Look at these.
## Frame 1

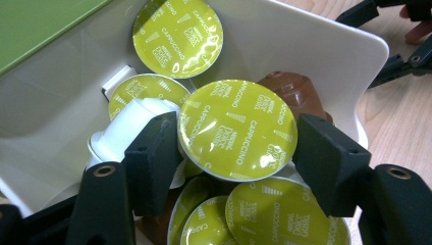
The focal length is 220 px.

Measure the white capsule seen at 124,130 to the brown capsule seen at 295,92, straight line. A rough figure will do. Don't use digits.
four inches
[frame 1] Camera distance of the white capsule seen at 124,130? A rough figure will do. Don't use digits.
four inches
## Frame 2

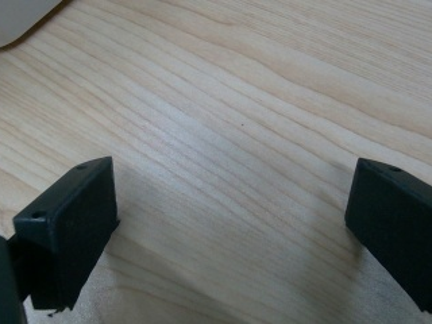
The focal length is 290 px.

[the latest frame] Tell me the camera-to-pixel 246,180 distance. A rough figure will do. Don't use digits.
four inches
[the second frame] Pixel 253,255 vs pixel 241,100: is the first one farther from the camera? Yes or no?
no
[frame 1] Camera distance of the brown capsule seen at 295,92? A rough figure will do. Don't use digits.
five inches
